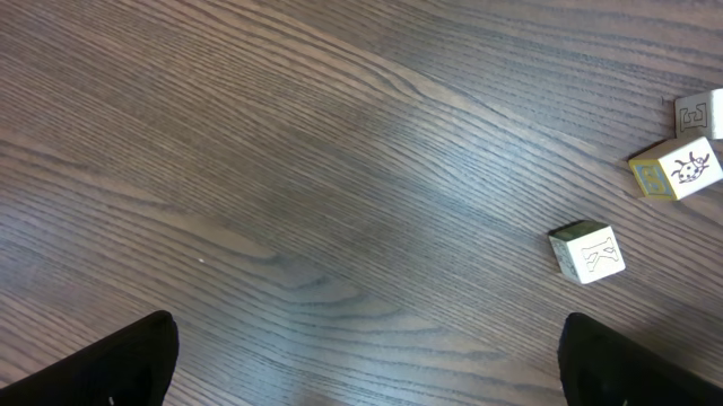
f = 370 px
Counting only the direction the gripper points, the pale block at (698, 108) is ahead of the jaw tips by 16.5 cm.
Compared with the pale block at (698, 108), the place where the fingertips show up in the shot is lower.
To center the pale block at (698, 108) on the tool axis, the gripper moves 21.4 cm to the right and 2.5 cm up.
